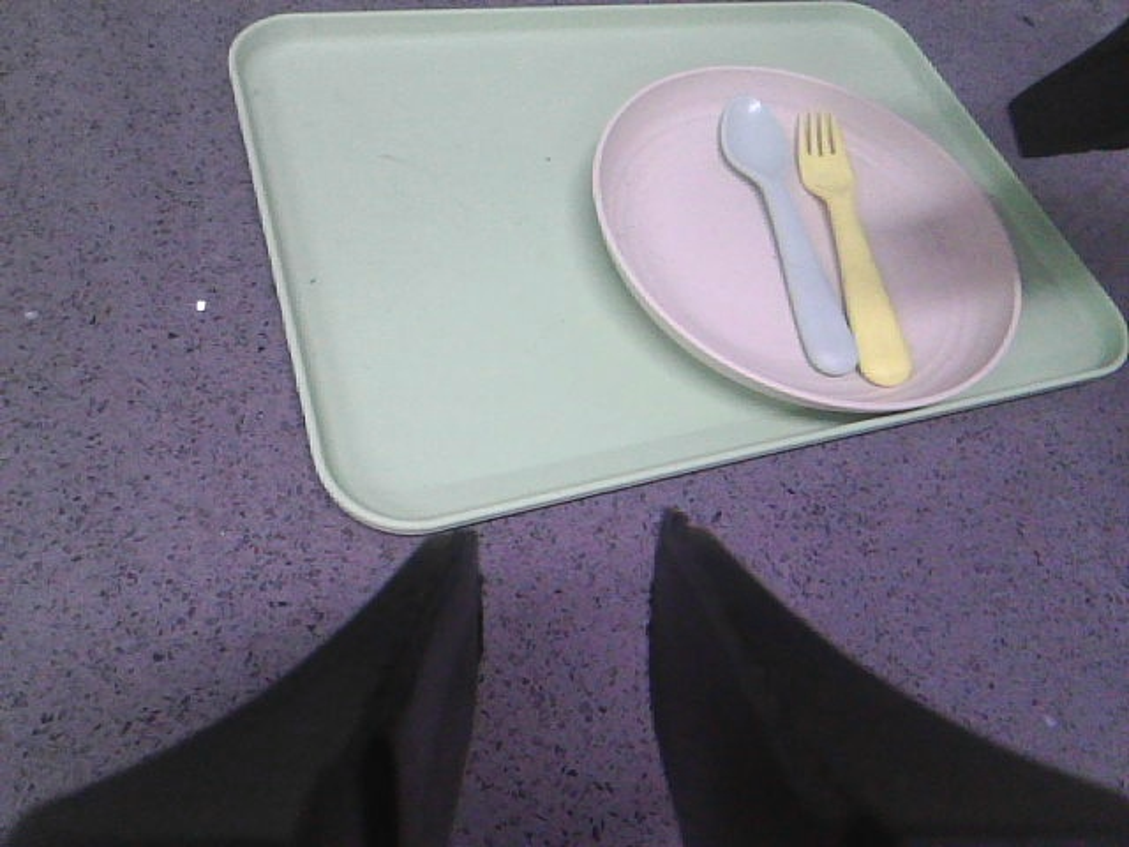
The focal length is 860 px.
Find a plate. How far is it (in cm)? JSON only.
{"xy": [688, 233], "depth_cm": 40.2}
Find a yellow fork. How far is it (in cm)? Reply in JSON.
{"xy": [821, 150], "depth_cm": 44.5}
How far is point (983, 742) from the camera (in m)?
0.068
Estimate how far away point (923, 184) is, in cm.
43.2
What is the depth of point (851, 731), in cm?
6.9
